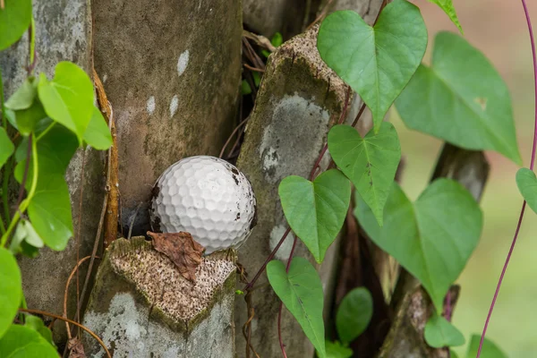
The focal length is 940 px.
Query: How far off is the white golf ball near (204, 202) from whoever took this picture, in millimeters?
Result: 361mm
Query: In this picture, how far from the camera is the point at (146, 205), in millimeters?
Result: 387mm
Query: I want to know how far the dried brown leaf near (180, 251) is from the white golf ball near (204, 202). [millimeters]
Result: 21mm
Query: For the point at (171, 112) and the point at (47, 228), whose distance to the camera is larger?
Result: The point at (171, 112)
Query: The point at (388, 24) from the point at (171, 112), distance, in millimeters?
Result: 97mm
Query: The point at (146, 205) is how far from the point at (47, 228), in millimeters?
Result: 78mm
Query: Where along the depth axis is the dried brown leaf near (180, 251), counting from the camera, in millimeters?
Result: 354mm
Query: Distance of the point at (388, 24) from the lens, in millimeters?
Result: 348mm
